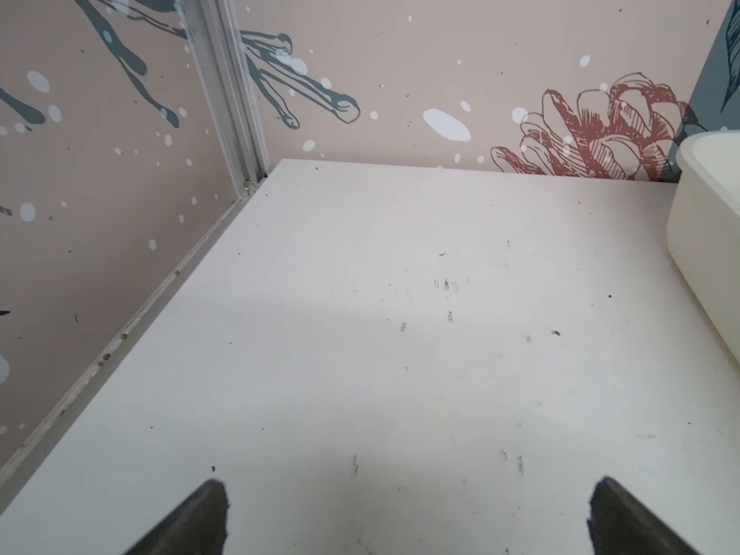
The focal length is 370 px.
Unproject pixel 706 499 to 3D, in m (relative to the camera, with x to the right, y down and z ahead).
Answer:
(0.187, 0.116, 0.187)

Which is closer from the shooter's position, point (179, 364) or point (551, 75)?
point (179, 364)

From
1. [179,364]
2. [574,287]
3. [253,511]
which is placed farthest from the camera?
[574,287]

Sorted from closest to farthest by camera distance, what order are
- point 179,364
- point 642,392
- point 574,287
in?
point 642,392 → point 179,364 → point 574,287

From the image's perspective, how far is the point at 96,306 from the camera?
0.35m

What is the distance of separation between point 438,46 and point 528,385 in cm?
36.6

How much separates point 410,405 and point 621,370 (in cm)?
15.5

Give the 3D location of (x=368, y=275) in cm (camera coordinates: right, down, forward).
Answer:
(0.0, -0.1, 34.2)

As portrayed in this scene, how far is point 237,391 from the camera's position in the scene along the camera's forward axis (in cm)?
26.2

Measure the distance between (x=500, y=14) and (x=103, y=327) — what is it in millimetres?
494

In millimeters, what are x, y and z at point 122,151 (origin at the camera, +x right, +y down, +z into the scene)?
(-226, -109, 370)

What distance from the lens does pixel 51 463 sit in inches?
9.41

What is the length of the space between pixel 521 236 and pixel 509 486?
0.24 metres

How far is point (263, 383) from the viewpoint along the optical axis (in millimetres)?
264

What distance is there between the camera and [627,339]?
0.881 ft

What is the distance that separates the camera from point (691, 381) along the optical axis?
0.782 ft

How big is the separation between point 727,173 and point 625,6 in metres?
0.19

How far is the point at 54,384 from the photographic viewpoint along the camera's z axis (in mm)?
324

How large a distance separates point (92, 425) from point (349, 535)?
0.589 ft

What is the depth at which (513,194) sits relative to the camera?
43.3 centimetres

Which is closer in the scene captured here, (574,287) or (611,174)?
(574,287)

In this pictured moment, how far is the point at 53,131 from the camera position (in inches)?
12.25

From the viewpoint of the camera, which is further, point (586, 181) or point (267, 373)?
point (586, 181)
